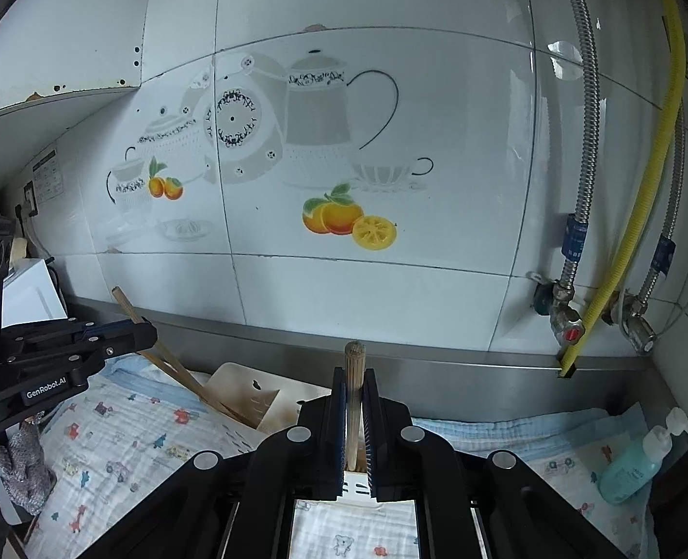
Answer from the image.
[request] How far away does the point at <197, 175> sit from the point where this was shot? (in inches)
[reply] 12.3 in.
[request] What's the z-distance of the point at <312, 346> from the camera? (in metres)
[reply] 0.368 m.
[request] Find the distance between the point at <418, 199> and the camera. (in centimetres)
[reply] 28.2 cm.
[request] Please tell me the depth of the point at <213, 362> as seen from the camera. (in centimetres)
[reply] 42.1 cm.
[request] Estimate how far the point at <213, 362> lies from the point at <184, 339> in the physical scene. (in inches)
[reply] 2.3 in.
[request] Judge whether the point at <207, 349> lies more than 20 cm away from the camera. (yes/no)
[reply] Yes.
